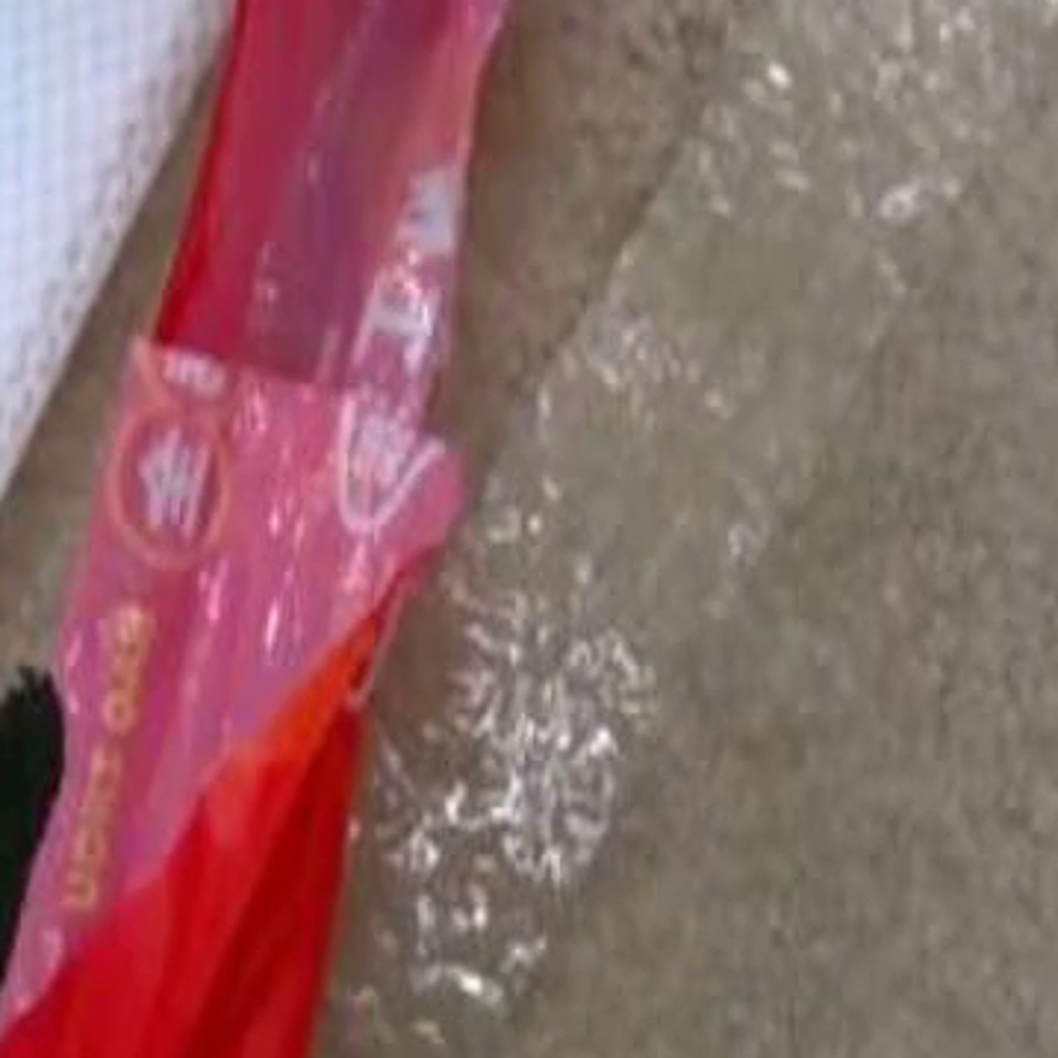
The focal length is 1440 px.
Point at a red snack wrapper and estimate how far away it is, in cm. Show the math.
Location: (275, 505)
Endpoints: (64, 616), (365, 677)
Size in the image = sqrt((365 - 64)^2 + (677 - 616)^2) = 307 px
True size: about 4.2 cm
Depth = focal length * true size / size in the image = 1440 * 4.2 / 307 = 19.7 cm
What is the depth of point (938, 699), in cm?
23.4
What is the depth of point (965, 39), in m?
0.249
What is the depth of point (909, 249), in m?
0.244
